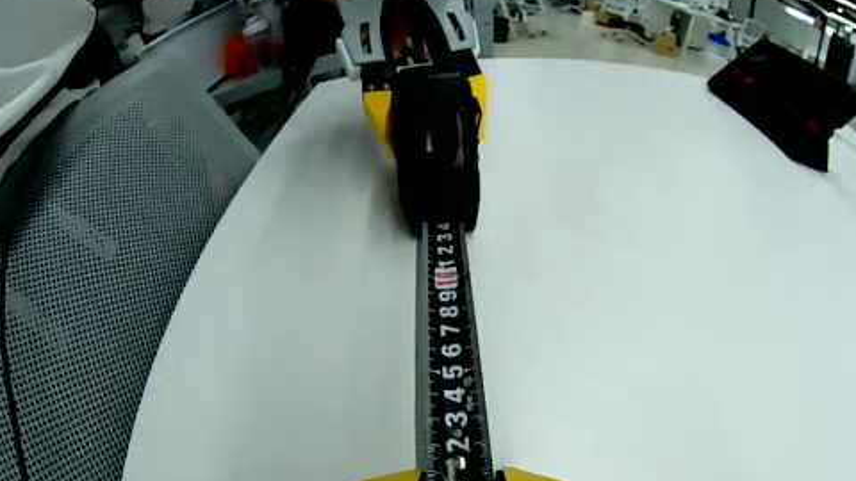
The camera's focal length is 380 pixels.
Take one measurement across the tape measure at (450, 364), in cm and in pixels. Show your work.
True size ~ 2.3 cm
Edge pixels: (420, 368), (479, 362)
Apparent size = sqrt((479 - 420)**2 + (368 - 362)**2) = 59 px
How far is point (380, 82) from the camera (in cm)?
21.1
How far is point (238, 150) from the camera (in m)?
0.310
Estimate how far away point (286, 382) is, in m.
0.154
